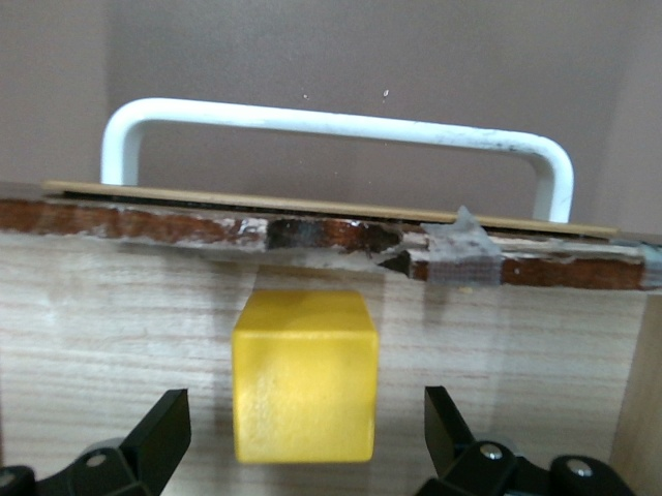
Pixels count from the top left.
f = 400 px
If the arm slides the yellow block at pixel (304,345) to the left in the image, does that move it toward or away from the handle?
=> Toward.
Is the handle farther from the left or right edge of the photo?
=> Right.
